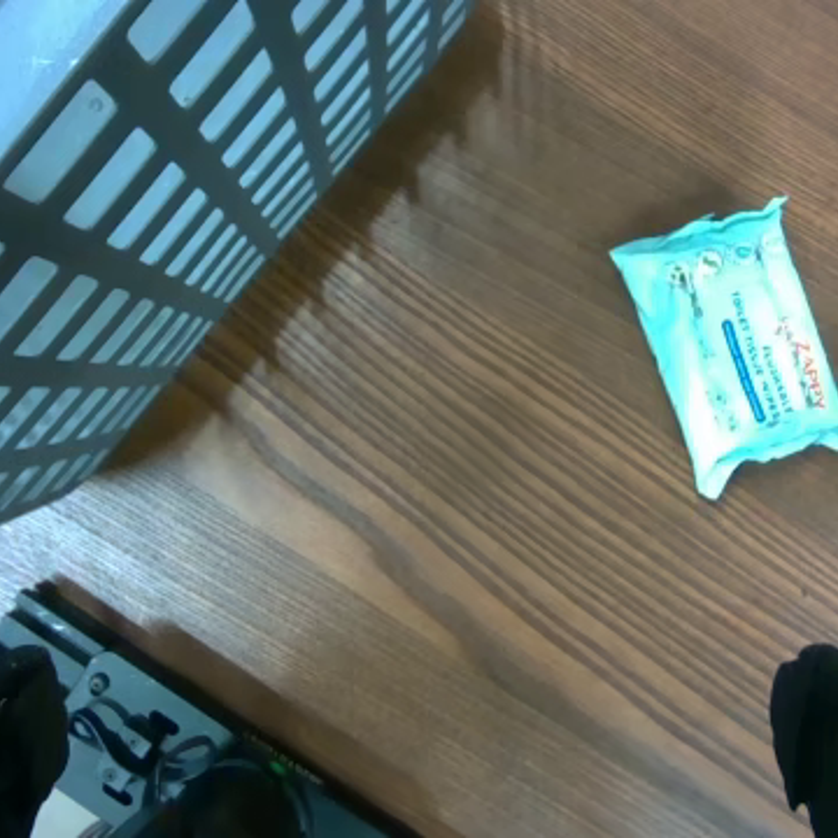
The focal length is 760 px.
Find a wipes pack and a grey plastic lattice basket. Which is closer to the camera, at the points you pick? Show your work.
Wipes pack: at (711, 275), depth ≈ 34.5 cm
Grey plastic lattice basket: at (110, 140), depth ≈ 15.6 cm
Compare the depths: 15.6 < 34.5
Closer to the camera: grey plastic lattice basket
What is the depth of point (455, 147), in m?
0.38
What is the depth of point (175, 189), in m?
0.20
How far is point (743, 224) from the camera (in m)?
0.35
